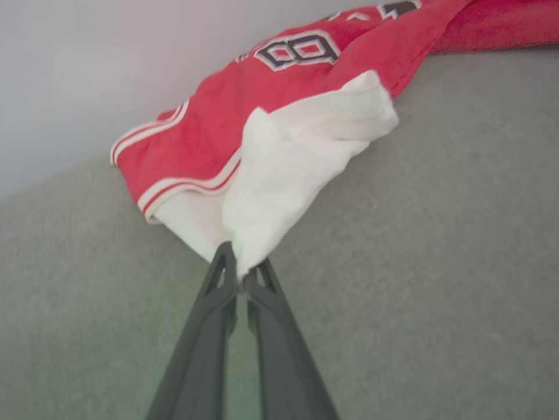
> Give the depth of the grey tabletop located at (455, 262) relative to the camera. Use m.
approx. 0.154 m
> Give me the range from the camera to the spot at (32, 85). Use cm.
approx. 23.4 cm
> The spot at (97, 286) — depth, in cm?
approx. 15.6 cm
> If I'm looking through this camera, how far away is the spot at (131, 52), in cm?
approx. 25.1 cm
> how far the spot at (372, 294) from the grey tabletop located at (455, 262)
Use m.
approx. 0.046 m
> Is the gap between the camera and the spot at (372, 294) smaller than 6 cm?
no
